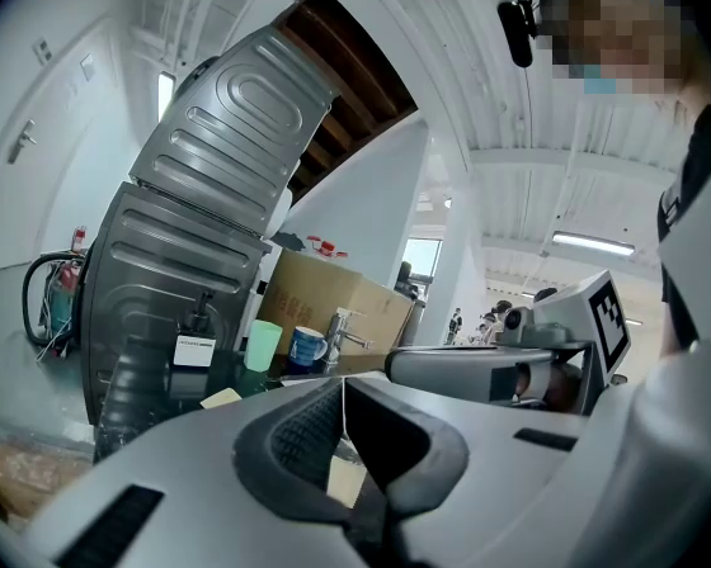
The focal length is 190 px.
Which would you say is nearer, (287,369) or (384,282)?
(287,369)

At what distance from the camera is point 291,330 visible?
72.7 cm

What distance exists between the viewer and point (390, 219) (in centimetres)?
130.9

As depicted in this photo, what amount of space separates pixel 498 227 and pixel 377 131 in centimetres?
243.8

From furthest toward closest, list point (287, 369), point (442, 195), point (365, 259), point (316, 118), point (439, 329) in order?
point (442, 195), point (439, 329), point (365, 259), point (316, 118), point (287, 369)

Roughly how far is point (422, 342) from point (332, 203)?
1585 mm

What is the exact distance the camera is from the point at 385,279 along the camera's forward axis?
47.91 inches

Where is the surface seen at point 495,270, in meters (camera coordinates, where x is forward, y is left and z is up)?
(3.863, -3.190, 0.304)

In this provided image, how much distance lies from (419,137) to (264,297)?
169.5 centimetres

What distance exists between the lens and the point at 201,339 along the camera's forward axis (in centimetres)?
24.1

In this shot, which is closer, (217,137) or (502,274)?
(217,137)

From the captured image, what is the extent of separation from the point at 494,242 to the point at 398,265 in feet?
8.990

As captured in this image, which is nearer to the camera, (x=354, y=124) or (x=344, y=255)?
(x=344, y=255)

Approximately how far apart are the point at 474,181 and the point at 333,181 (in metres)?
1.563

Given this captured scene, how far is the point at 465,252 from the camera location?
175.0 cm

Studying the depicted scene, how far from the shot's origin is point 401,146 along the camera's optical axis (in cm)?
142.0

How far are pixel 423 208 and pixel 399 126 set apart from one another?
1970 mm

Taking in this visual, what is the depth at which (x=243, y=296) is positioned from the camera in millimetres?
591

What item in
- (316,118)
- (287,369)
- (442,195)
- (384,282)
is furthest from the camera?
(442,195)

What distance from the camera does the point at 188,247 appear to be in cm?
43.2

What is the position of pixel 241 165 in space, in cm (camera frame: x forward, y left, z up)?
(49.2, 35.5, 38.2)

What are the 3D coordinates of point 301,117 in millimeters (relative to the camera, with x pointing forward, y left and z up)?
(590, 200, 656)

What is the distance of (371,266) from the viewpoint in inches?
51.20
